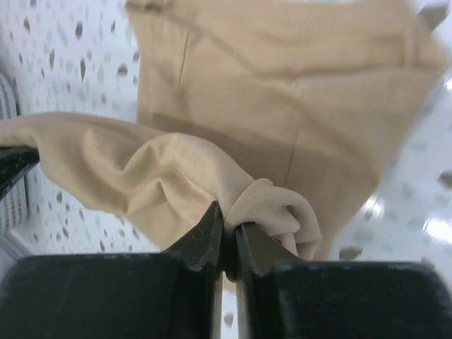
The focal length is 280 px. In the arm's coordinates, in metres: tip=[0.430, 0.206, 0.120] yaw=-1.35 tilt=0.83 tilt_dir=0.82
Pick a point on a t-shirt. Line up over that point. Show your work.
T-shirt: pixel (282, 85)
Spot straight below the gripper: (289, 175)
Offset right in the image ≈ -0.009 m
Offset up in the image ≈ 0.071 m
Image right, in the arm's axes = (cos(yaw), sin(yaw)) = (cos(-1.35), sin(-1.35)) = (0.219, -0.976)
Image up, in the arm's axes = (-sin(yaw), cos(yaw)) = (0.976, 0.219)
Move = offset right × image right + offset up × image up = -0.009 × (0.219, -0.976) + 0.071 × (0.976, 0.219) = (0.067, 0.024) m
New position = tip + move = (0.430, 0.206) + (0.067, 0.024) = (0.497, 0.230) m
Length of the move = √(0.067² + 0.024²) = 0.071 m
Lined up to begin with (within 0.02 m)? 0.071 ≥ 0.02, so no
